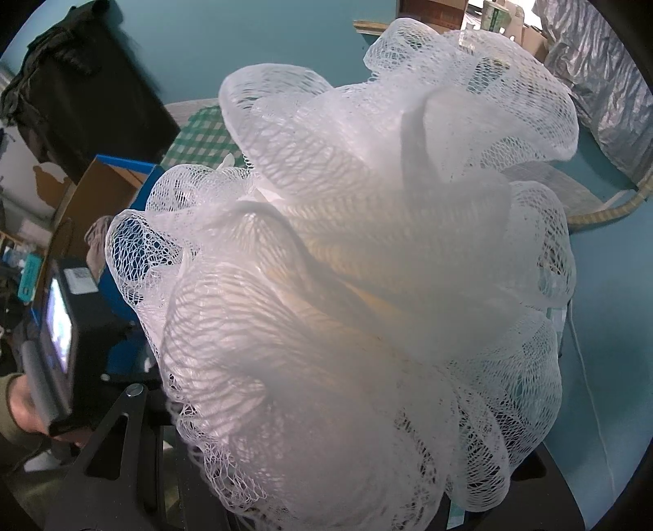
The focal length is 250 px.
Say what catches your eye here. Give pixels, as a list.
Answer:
- mesh sponge [359,266]

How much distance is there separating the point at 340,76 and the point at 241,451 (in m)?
0.883

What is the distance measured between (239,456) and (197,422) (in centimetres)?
1.7

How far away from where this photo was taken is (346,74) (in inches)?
24.55

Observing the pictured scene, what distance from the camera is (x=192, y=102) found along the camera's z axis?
88.0 centimetres

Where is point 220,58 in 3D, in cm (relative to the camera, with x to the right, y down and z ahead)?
(-34.6, -75.2, 63.3)

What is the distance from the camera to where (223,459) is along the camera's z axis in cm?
5.4

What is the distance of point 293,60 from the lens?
1.998 feet

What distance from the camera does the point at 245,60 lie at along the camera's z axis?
635 mm

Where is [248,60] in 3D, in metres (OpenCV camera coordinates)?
(-0.230, -0.709, 0.633)

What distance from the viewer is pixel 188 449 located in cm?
5.6

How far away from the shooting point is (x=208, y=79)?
73.5cm

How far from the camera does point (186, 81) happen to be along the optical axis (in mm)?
752
